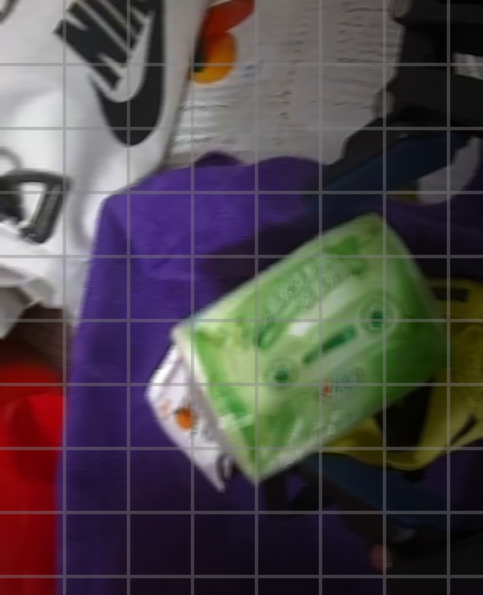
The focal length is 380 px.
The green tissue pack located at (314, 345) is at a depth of 4.1 in.
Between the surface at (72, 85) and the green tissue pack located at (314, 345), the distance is 5.9 in.
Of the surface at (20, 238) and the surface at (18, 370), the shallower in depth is the surface at (20, 238).
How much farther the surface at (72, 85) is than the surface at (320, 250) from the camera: 1.2 in.
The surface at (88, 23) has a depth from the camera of 5.3 in.
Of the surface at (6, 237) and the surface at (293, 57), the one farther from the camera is the surface at (293, 57).
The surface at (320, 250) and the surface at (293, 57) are 5.7 in apart.
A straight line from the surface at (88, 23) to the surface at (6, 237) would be 4.4 in long.
